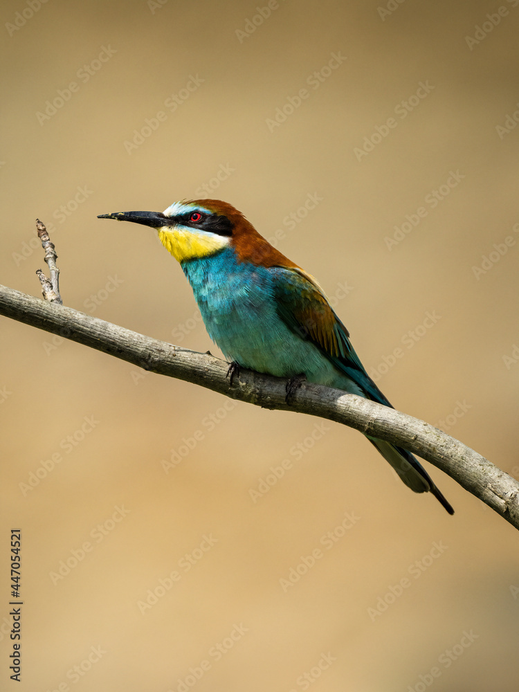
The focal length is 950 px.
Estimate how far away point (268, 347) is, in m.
0.528
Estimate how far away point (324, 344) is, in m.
0.553
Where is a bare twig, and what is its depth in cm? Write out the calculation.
Location: (52, 268)
Edges: (39, 219), (53, 302)
Size in the image = √((53 − 39)² + (302 − 219)²) = 84 px
Real size ≈ 4.3 cm
Depth = focal length × real size / size in the image = 950 × 4.3 / 84 = 48.6 cm
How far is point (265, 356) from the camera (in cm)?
52.7
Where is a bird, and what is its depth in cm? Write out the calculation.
Location: (269, 310)
Edges: (169, 207), (452, 512)
Size in the image = √((452 − 169)² + (512 − 207)²) = 416 px
Real size ≈ 23.5 cm
Depth = focal length × real size / size in the image = 950 × 23.5 / 416 = 53.7 cm
